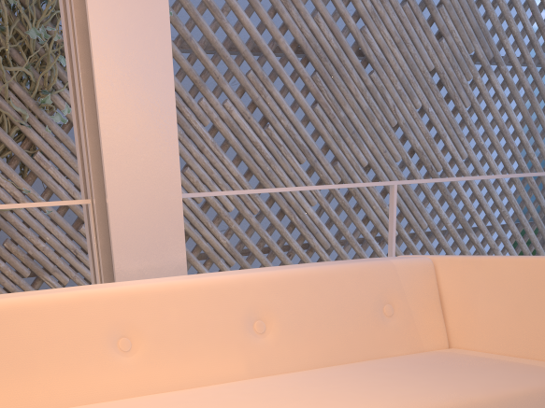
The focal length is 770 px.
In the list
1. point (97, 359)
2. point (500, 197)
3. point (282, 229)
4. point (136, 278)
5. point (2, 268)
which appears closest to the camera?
point (97, 359)

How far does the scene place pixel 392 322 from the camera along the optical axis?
1.34 m

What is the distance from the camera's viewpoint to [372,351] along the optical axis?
130cm

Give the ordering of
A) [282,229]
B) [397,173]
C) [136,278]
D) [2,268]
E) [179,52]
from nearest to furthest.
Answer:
[136,278] < [2,268] < [179,52] < [282,229] < [397,173]

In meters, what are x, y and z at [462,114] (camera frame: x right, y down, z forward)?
(0.91, -0.37, 4.36)

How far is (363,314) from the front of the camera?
4.33 feet

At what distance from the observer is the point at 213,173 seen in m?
3.51

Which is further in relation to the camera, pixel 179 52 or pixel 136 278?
pixel 179 52

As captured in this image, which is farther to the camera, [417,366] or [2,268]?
[2,268]

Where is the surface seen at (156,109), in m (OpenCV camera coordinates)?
(-0.21, -0.16, 1.58)

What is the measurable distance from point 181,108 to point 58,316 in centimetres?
240

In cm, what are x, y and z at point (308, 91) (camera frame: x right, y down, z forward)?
(14, -44, 388)

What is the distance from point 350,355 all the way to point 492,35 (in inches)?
138

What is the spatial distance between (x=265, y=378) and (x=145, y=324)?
191mm

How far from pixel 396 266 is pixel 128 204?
0.51 metres

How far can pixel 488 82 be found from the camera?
455 cm

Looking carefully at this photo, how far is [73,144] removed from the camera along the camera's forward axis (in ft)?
10.4

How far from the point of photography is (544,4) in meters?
4.68

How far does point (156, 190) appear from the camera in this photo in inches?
62.0

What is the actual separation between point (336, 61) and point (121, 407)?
305 cm

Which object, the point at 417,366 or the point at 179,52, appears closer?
the point at 417,366

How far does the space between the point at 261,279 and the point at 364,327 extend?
193 millimetres

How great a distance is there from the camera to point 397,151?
4110mm
